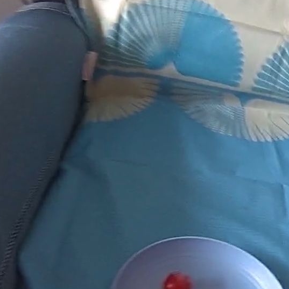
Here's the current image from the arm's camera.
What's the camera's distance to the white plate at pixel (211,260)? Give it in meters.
About 0.448 m from the camera.
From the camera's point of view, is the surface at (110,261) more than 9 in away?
Yep
